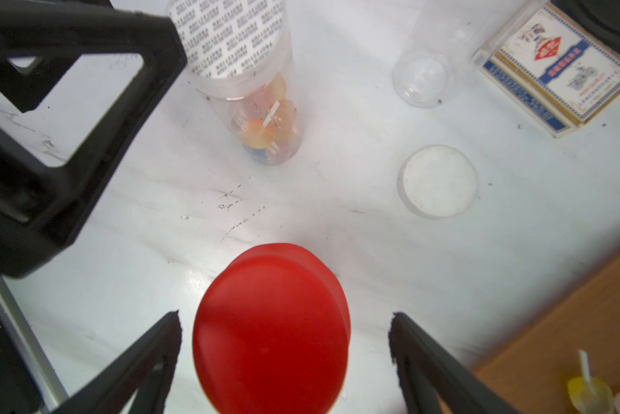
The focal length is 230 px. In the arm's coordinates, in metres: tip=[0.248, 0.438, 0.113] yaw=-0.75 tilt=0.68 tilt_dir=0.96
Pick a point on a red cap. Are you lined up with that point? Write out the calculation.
Red cap: at (271, 336)
Spot straight below the gripper: (286, 330)
Gap right in the picture ≈ -0.006 m
Gap up in the picture ≈ -0.001 m
Picture right, in the arm's axes = (cos(yaw), sin(yaw)) = (cos(-0.75), sin(-0.75)) = (0.732, -0.682)
Picture up, in the arm's axes = (-sin(yaw), cos(yaw)) = (0.682, 0.732)
Move = gap right × picture right + gap up × picture up = -0.006 × (0.732, -0.682) + (-0.001) × (0.682, 0.732) = (-0.005, 0.003) m
New position = tip + move = (0.248, 0.438) + (-0.005, 0.003) = (0.243, 0.441) m
Length of the move = √((-0.005)² + 0.003²) = 0.006 m
Lined up (within 0.02 m)? 0.006 < 0.02, so yes
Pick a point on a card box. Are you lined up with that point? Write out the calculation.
Card box: at (548, 61)
Spot straight below the gripper: (286, 330)
Gap right in the picture ≈ 0.195 m
Gap up in the picture ≈ 0.166 m
Picture right, in the arm's axes = (cos(yaw), sin(yaw)) = (cos(-0.75), sin(-0.75)) = (0.732, -0.682)
Picture up, in the arm's axes = (-sin(yaw), cos(yaw)) = (0.682, 0.732)
Move = gap right × picture right + gap up × picture up = 0.195 × (0.732, -0.682) + 0.166 × (0.682, 0.732) = (0.256, -0.011) m
New position = tip + move = (0.248, 0.438) + (0.256, -0.011) = (0.504, 0.427) m
Length of the move = √(0.256² + (-0.011)²) = 0.256 m
Lined up (within 0.02 m)? 0.256 ≥ 0.02, so no
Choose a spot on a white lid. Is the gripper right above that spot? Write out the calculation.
White lid: at (438, 180)
Spot straight below the gripper: (286, 330)
Gap right in the picture ≈ 0.110 m
Gap up in the picture ≈ 0.082 m
Picture right, in the arm's axes = (cos(yaw), sin(yaw)) = (cos(-0.75), sin(-0.75)) = (0.732, -0.682)
Picture up, in the arm's axes = (-sin(yaw), cos(yaw)) = (0.682, 0.732)
Move = gap right × picture right + gap up × picture up = 0.110 × (0.732, -0.682) + 0.082 × (0.682, 0.732) = (0.136, -0.015) m
New position = tip + move = (0.248, 0.438) + (0.136, -0.015) = (0.384, 0.423) m
Length of the move = √(0.136² + (-0.015)²) = 0.137 m
Lined up (within 0.02 m)? 0.137 ≥ 0.02, so no
